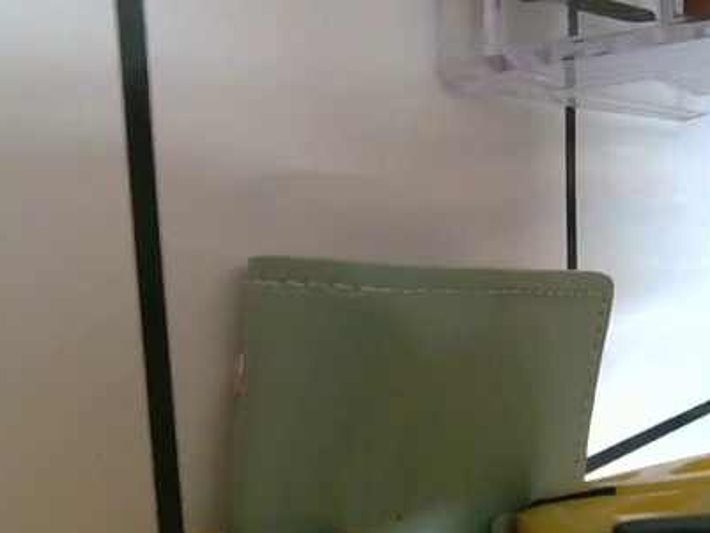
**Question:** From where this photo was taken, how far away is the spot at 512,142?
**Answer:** 14.1 centimetres

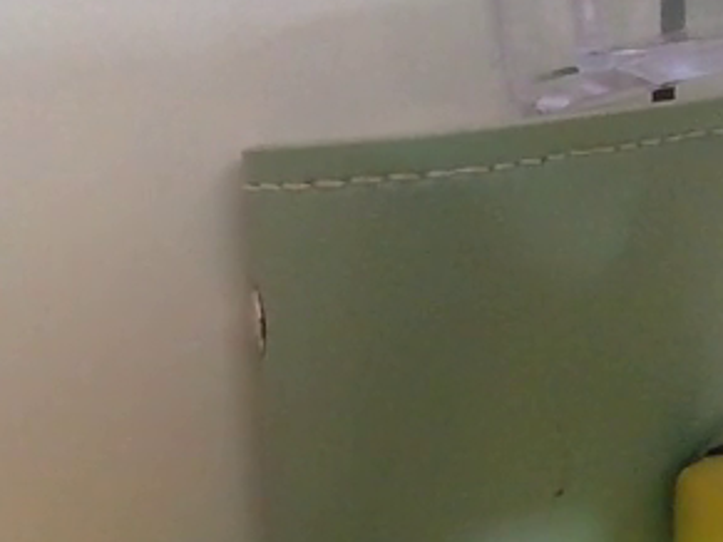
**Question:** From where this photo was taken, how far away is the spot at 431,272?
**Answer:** 8.8 centimetres

